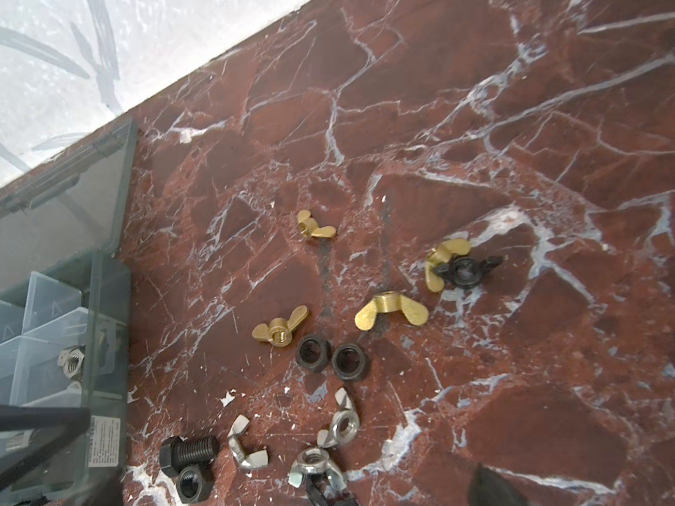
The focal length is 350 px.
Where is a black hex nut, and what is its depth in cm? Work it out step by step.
Position in the image: (196, 480)
Edge pixels: (177, 489), (213, 477)
Size in pixels = √((213 - 177)² + (489 - 477)²) = 38 px
Real size ≈ 2.9 cm
Depth = focal length · real size / size in pixels = 350 · 2.9 / 38 = 26.7 cm
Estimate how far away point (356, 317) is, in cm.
25.2
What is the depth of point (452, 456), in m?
0.21
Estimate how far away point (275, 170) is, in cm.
34.0
